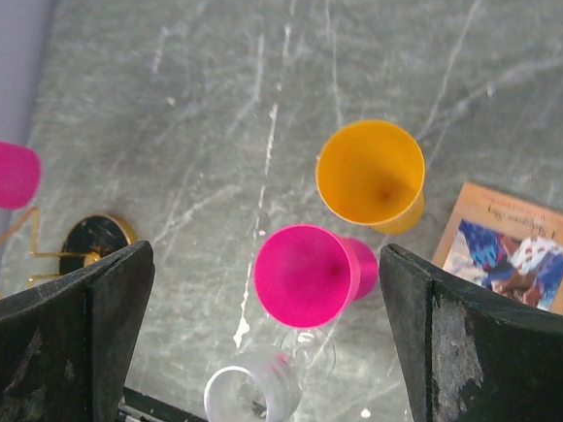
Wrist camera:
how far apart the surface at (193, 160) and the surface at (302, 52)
Best guess: 21.6 centimeters.
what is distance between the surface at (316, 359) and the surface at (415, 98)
Somewhere around 33.2 centimeters.
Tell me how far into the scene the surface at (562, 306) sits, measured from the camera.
Its depth is about 37.0 centimeters.
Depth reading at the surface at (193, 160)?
I'd say 55.9 centimeters.
